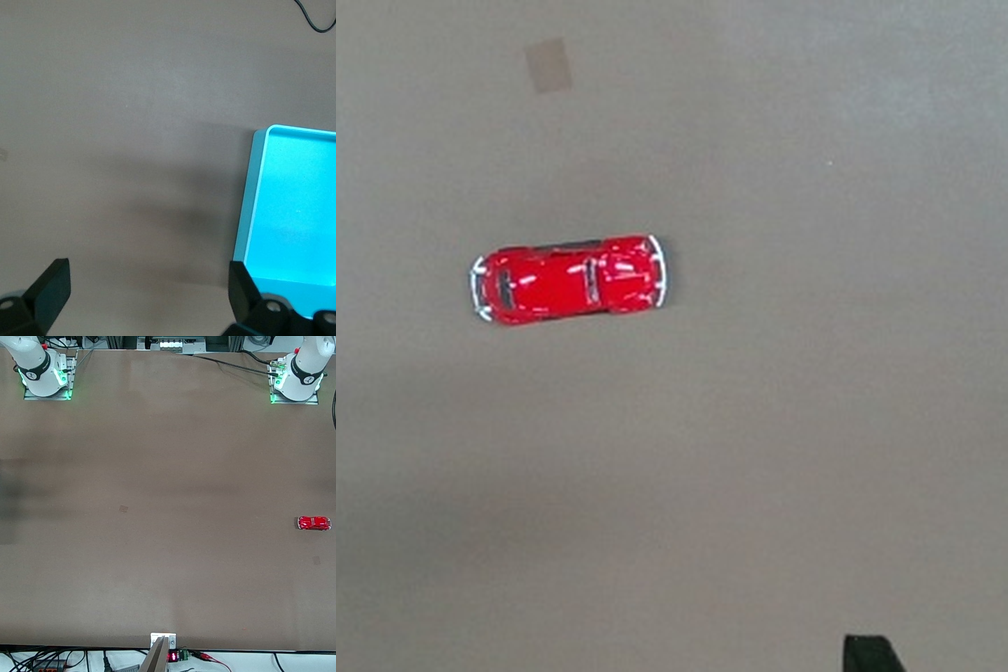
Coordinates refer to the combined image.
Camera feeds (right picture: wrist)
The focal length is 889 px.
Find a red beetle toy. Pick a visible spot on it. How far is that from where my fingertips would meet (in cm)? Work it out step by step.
Where the fingertips would meet: at (587, 656), depth ≈ 16.4 cm
Red beetle toy: at (565, 282), depth ≈ 52.2 cm
Forward = object depth − fingertip depth = 52.2 − 16.4 = 35.8 cm
Right of the fingertips ≈ -3.5 cm
Down from the fingertips ≈ -8.5 cm
Distance = √(forward² + right² + down²) = √(35.8² + (-3.5)² + (-8.5)²) = 37.0 cm
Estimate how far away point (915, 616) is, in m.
0.571
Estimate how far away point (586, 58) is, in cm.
52.5
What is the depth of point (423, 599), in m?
0.583
